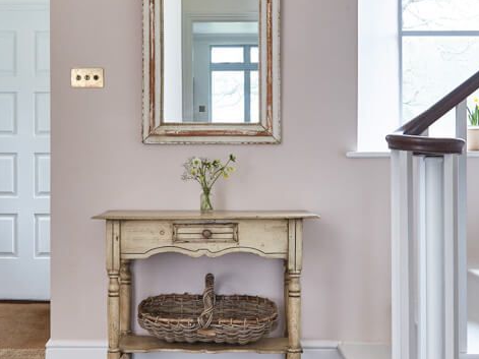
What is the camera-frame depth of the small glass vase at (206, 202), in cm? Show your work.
Edge pixels: (206, 189), (205, 212)
True span across the line of sight ≈ 9.5 cm
Apparent span = √((206 - 205)² + (212 - 189)²) = 23 px
Focal length ≈ 690 px
Distance from the camera = focal length × true span / apparent span = 690 × 9.5 / 23 = 285.0 cm
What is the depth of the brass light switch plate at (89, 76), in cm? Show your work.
Edge pixels: (70, 78), (104, 78)
True span across the line of sight ≈ 14.7 cm
Apparent span = 104 - 70 = 34 px
Distance from the camera = focal length × true span / apparent span = 690 × 14.7 / 34 = 298.3 cm
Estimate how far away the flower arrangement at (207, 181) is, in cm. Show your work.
Edge pixels: (206, 157), (206, 211)
True span across the line of sight ≈ 22.8 cm
Apparent span = 211 - 157 = 54 px
Distance from the camera = focal length × true span / apparent span = 690 × 22.8 / 54 = 291.3 cm
